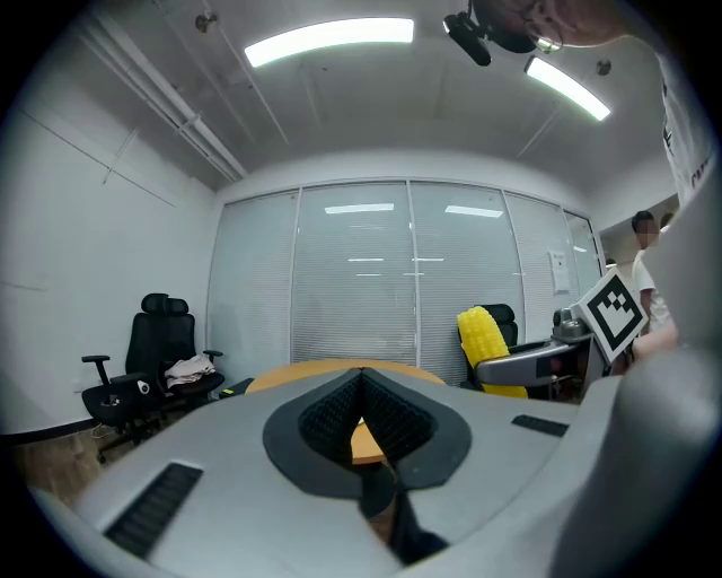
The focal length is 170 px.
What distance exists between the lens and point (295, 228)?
60.77 inches

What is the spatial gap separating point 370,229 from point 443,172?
1.078 m

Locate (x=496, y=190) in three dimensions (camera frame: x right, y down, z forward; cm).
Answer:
(153.5, -107.3, 143.4)

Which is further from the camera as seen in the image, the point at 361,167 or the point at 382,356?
the point at 361,167

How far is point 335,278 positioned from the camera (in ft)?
4.726

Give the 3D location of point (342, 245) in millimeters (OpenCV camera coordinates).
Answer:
(-148, -363, 1478)

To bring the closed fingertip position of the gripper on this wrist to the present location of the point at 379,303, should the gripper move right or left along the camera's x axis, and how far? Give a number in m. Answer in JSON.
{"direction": "right", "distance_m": 0.160}

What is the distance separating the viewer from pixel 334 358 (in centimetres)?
133.8

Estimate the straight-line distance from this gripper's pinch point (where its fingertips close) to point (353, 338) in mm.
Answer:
1300

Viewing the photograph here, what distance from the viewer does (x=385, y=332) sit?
1339 mm

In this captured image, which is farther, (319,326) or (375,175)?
(375,175)

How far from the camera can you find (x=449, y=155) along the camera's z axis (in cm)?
153.5

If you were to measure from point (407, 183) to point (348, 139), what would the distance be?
0.980 metres

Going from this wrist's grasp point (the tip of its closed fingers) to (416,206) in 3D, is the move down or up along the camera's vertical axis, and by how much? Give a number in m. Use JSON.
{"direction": "up", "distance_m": 0.813}

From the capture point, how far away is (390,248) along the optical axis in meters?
1.435

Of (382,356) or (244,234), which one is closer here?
(382,356)

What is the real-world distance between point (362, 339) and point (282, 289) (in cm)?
83.8

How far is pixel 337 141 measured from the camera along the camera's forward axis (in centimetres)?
167.3

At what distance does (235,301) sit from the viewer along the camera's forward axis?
1.497m

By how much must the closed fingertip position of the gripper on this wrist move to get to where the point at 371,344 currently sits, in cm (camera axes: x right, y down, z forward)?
(9.4, 42.2, 122.4)

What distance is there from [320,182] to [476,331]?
6.195 feet

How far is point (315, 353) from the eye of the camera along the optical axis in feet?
4.470

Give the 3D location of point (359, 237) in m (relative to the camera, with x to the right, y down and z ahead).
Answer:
(0.002, -0.434, 1.475)

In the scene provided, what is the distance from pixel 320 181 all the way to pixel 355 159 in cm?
46.5

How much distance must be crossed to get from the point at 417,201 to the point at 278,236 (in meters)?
1.401
